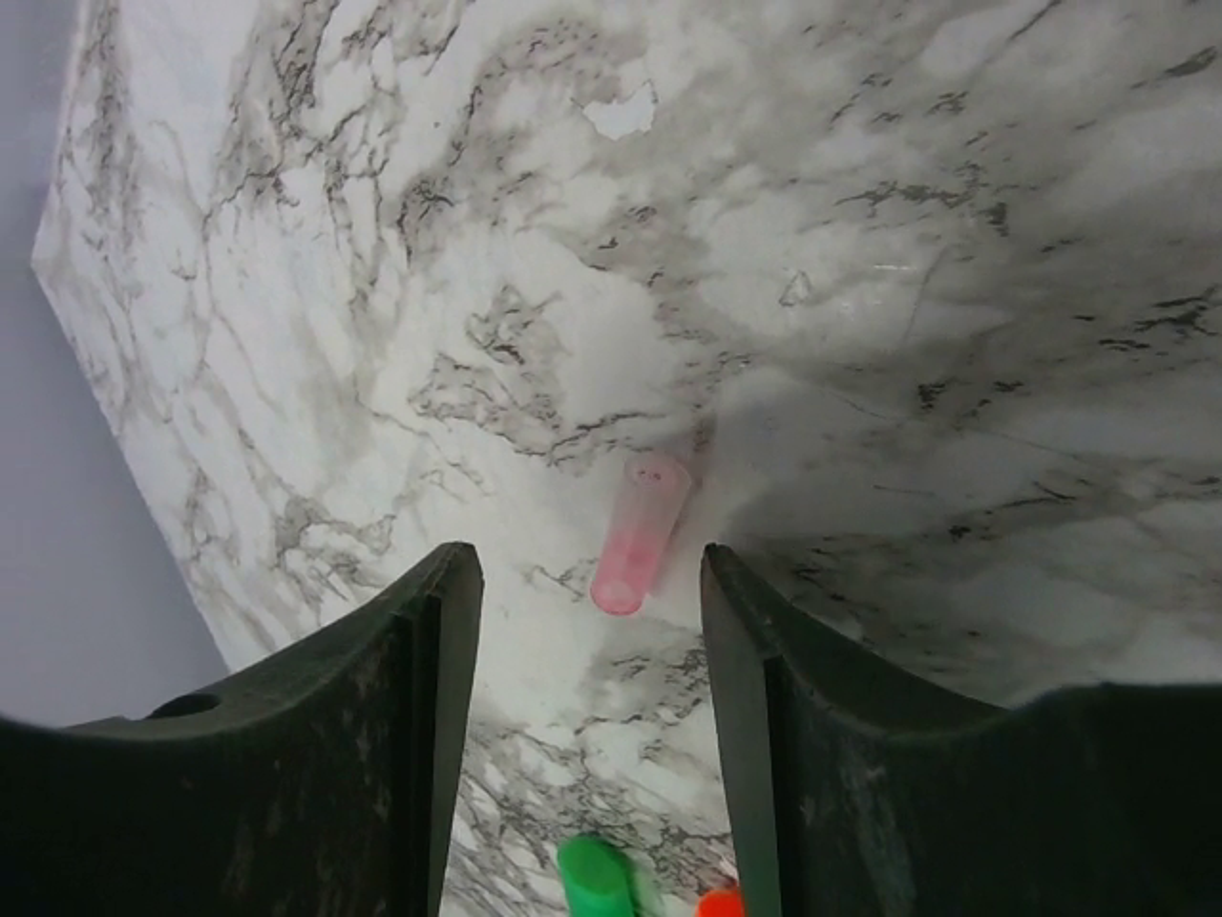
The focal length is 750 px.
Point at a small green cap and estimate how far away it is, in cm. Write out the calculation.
Position in the image: (596, 877)
Edges: (561, 879), (628, 874)
Size in the image = sqrt((628 - 561)^2 + (879 - 874)^2) = 67 px
Actual size: about 2.1 cm
Depth = focal length * actual size / size in the image = 750 * 2.1 / 67 = 23.5 cm
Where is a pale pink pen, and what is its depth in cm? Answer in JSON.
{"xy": [655, 486], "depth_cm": 15.6}
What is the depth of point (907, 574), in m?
0.125
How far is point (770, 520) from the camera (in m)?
0.140
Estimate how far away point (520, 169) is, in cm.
15.0
